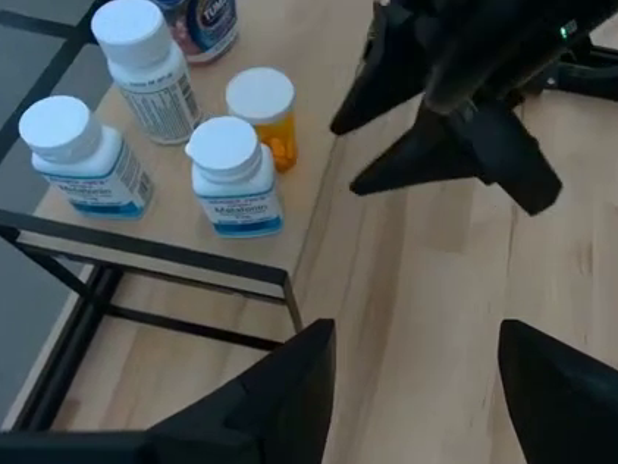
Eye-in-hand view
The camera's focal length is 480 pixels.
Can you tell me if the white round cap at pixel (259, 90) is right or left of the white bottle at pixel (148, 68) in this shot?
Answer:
right
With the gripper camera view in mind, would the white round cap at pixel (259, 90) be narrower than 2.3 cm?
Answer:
no
